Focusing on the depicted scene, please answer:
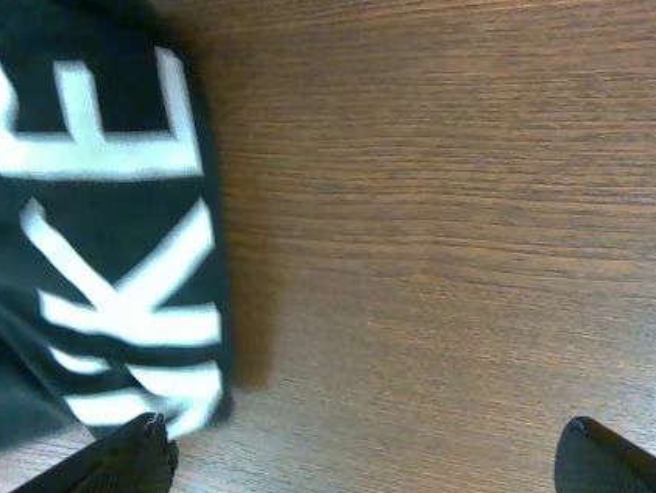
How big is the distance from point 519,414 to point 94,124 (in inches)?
8.40

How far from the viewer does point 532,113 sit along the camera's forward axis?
0.608ft

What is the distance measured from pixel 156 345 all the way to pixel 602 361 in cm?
19.4

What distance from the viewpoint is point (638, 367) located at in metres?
0.18

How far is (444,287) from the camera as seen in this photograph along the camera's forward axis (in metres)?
0.21

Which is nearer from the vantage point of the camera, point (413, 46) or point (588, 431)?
point (588, 431)

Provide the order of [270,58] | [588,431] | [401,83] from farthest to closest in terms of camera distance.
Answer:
[270,58], [401,83], [588,431]

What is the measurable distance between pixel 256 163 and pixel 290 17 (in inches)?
2.54

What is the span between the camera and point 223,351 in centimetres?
24.7

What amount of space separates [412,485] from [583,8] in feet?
0.70

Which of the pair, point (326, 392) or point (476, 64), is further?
point (326, 392)

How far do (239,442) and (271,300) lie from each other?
8.7 centimetres

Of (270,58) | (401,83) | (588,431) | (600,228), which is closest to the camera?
(588,431)

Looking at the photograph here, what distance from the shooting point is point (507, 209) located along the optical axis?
0.20 m

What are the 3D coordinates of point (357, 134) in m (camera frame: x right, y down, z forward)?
(0.013, -0.047, 0.216)

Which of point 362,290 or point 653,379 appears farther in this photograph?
point 362,290

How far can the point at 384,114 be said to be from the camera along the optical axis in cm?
20.9

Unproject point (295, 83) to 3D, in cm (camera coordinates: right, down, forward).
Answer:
(-1.4, -7.1, 22.3)

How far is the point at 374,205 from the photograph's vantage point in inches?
8.59

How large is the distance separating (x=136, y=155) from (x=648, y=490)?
210 mm

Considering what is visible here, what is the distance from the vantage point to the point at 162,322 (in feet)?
0.78

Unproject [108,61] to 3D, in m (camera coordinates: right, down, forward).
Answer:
(-0.088, -0.074, 0.210)

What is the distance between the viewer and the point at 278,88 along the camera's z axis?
0.23 metres
